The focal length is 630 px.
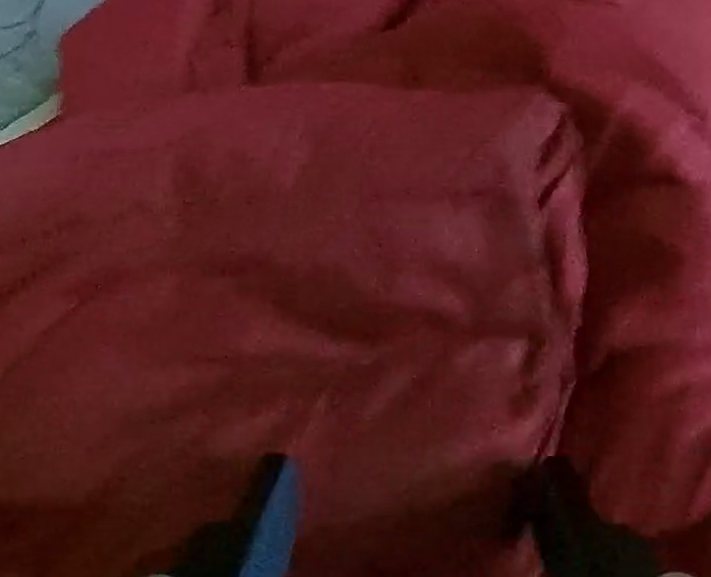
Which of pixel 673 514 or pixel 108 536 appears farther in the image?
pixel 108 536

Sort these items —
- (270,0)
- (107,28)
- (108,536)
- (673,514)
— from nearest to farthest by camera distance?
(673,514) < (108,536) < (270,0) < (107,28)

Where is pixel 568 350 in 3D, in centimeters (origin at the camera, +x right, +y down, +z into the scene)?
(4.7, 1.4, 13.2)

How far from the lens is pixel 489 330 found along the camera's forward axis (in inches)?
5.36

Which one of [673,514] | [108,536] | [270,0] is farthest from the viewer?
[270,0]

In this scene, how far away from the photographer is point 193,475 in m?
0.137

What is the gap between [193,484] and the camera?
13.6 cm

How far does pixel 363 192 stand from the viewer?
143 mm

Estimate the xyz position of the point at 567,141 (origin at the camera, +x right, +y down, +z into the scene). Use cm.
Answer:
(4.8, -3.4, 13.6)

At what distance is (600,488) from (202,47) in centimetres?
26.5

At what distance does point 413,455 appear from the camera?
0.128 metres

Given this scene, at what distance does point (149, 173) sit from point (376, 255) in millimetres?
70

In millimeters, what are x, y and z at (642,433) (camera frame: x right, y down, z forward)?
(59, 30, 118)

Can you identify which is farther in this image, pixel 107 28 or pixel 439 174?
pixel 107 28

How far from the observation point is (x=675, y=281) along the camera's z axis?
12.7cm

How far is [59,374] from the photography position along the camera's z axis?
148mm

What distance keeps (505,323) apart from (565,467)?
37 mm

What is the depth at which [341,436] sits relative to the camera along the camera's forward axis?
0.446 feet

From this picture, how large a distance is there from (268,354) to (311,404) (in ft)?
0.056

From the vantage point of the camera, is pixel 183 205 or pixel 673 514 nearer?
pixel 673 514

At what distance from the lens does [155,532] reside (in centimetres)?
13.1

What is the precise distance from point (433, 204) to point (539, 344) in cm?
3.9

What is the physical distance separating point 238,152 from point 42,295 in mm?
69
